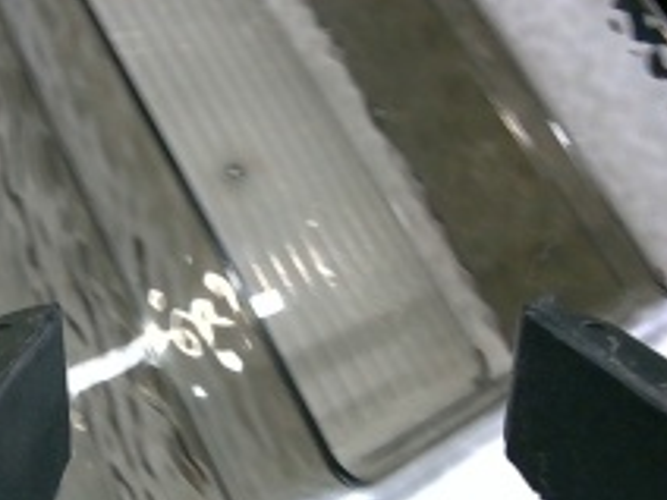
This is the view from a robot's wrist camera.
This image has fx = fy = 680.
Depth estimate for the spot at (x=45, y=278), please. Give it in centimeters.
20.1 centimeters from the camera.

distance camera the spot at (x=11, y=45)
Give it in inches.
Roughly 7.2 inches.

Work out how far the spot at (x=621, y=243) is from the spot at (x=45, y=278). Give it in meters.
0.213 meters or so.

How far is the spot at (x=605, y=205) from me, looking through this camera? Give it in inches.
The spot at (x=605, y=205) sits about 11.2 inches away.

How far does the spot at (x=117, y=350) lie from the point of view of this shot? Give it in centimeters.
Around 17.3 centimeters.

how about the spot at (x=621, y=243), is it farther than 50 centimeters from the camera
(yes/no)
No.

